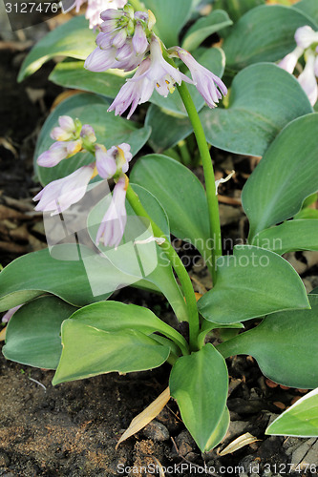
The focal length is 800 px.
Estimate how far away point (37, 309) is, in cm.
54.2
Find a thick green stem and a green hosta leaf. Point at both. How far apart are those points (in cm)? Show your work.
Thick green stem: pixel (206, 176), depth: about 52.7 cm
Green hosta leaf: pixel (134, 255), depth: about 53.4 cm
Difference in the image plane: about 7.1 cm
Depth difference = 53.4 - 52.7 = 0.7 cm
Straight-line distance = sqrt(difference in the image plane^2 + depth difference^2) = sqrt(7.1^2 + 0.7^2) = 7.1 cm
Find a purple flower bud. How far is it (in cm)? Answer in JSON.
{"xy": [148, 81], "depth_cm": 45.6}
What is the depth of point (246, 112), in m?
0.63
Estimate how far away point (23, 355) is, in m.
0.52
